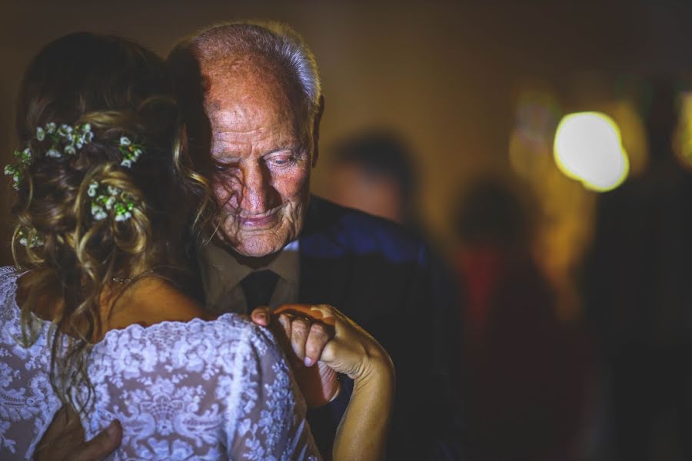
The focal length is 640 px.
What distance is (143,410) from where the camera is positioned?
41.1 inches

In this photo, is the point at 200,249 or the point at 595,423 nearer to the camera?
the point at 200,249

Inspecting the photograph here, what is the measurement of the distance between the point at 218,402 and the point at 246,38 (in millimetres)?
1046

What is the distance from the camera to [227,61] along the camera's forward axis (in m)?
1.65

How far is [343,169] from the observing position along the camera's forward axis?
4457mm

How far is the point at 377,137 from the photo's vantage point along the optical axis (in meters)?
4.78

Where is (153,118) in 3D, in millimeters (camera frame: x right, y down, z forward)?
(-352, -205, 1176)

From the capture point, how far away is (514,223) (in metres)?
4.06

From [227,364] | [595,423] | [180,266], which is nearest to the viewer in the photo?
[227,364]

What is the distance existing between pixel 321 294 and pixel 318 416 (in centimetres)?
40

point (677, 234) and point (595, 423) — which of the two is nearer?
point (677, 234)

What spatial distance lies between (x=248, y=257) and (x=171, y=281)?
78cm

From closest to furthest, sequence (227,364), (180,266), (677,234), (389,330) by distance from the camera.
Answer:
(227,364) < (180,266) < (389,330) < (677,234)

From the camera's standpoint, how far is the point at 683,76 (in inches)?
230

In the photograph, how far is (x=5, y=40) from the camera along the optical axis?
12.4ft

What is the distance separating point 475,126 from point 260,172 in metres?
3.87

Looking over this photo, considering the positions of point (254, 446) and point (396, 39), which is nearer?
point (254, 446)

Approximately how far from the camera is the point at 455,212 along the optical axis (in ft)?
16.5

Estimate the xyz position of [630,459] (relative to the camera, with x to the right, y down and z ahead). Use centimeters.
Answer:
(173, 139, 390)

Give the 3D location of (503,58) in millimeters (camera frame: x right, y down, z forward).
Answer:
(1293, -1413, 5289)

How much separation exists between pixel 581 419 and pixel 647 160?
67.5 inches

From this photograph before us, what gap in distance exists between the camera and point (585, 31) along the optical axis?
5.53 meters

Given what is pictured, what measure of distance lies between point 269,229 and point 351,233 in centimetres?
39
